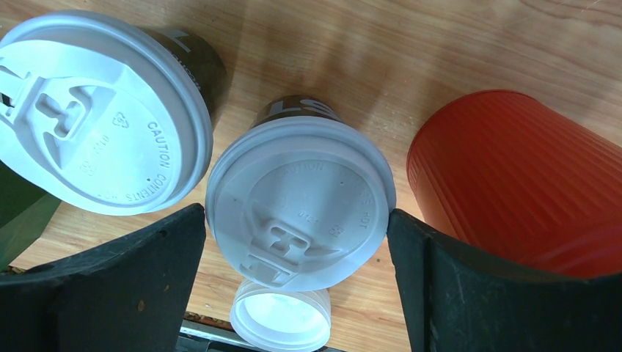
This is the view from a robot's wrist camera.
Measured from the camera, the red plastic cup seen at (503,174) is 14.2 cm away.
